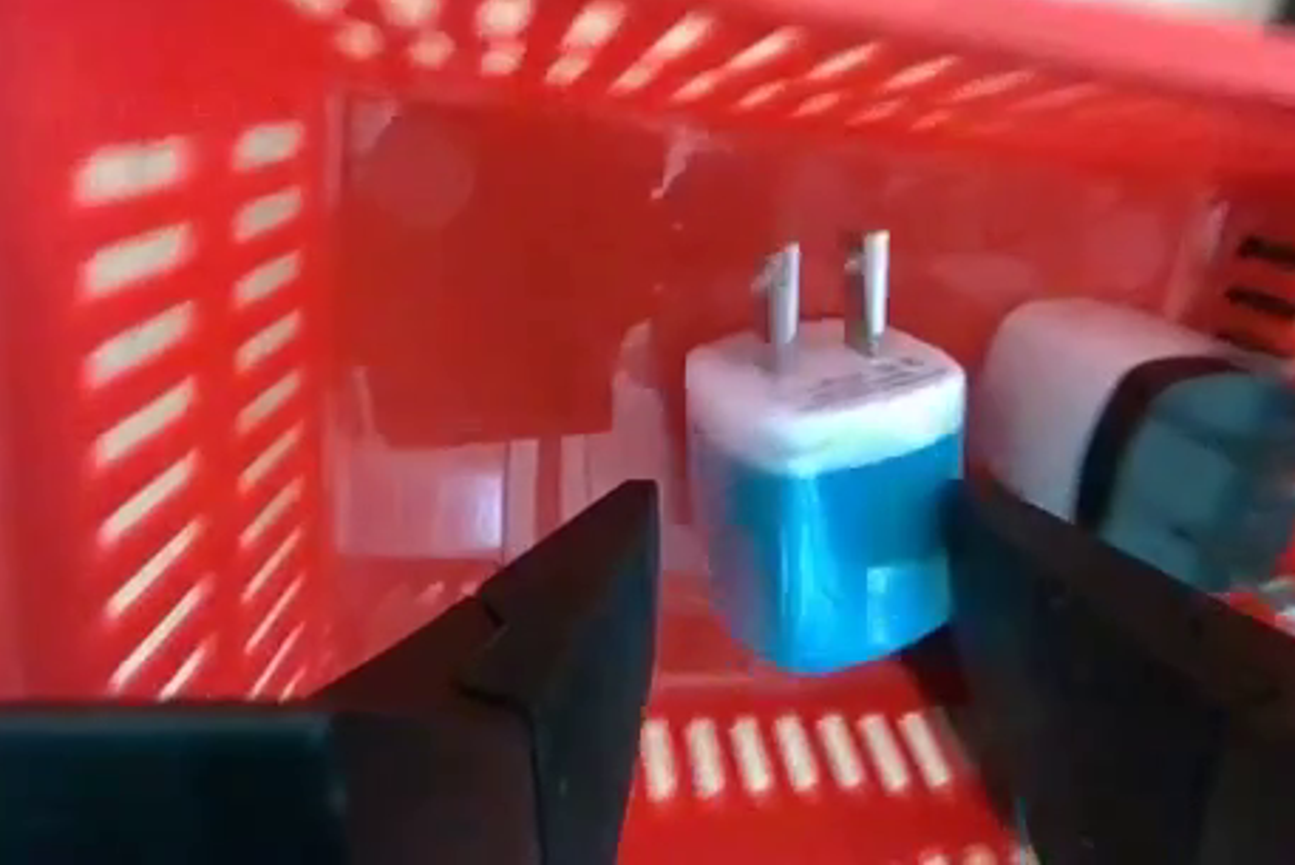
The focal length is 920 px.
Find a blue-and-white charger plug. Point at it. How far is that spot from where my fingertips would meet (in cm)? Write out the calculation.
Where the fingertips would meet: at (803, 517), depth ≈ 10.9 cm
Blue-and-white charger plug: at (820, 511), depth ≈ 10.1 cm
Ahead = object depth − fingertip depth = 10.1 − 10.9 = -0.8 cm
Right of the fingertips ≈ 0.1 cm
Down from the fingertips ≈ -0.2 cm
Straight-line distance = √(ahead² + right² + down²) = √((-0.8)² + 0.1² + (-0.2)²) = 0.8 cm
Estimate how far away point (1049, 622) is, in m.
0.08
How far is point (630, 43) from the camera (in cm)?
7.3
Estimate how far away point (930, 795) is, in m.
0.13
